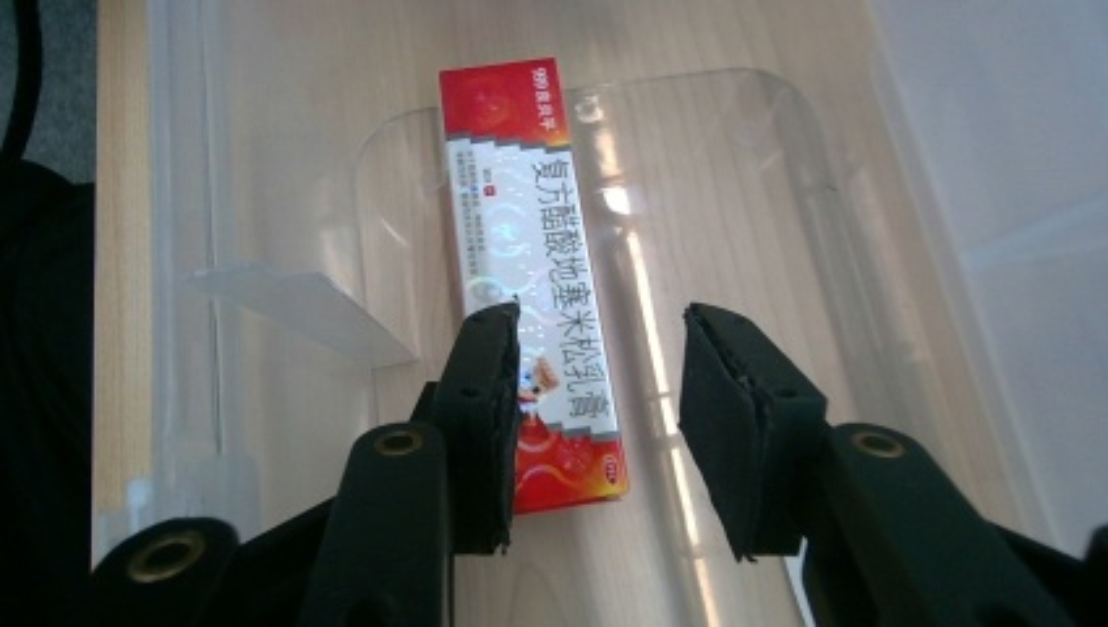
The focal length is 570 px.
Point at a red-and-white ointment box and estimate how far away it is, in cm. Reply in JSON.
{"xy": [523, 262], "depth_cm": 16.7}
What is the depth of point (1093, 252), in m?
0.208
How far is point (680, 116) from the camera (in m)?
0.215
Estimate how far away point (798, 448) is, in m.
0.073
